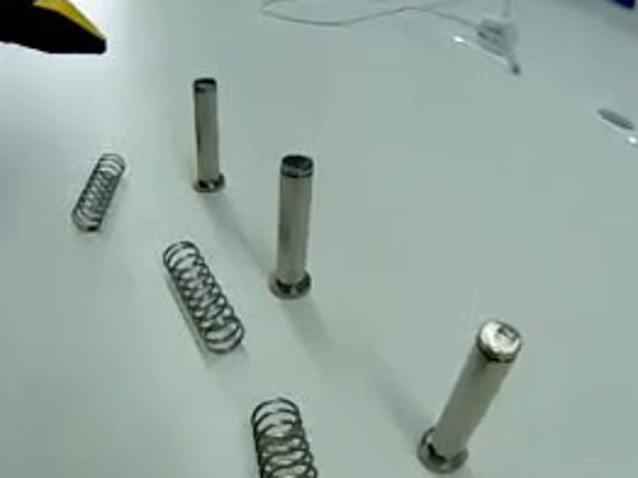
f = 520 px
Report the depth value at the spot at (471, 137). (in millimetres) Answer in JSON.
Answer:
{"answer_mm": 343}
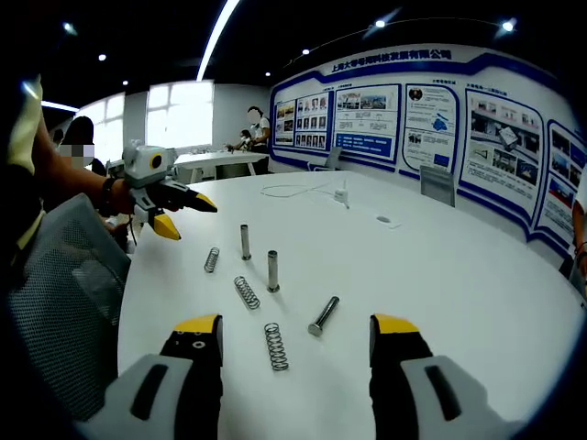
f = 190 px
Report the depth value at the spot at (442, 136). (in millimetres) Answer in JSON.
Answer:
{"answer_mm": 1424}
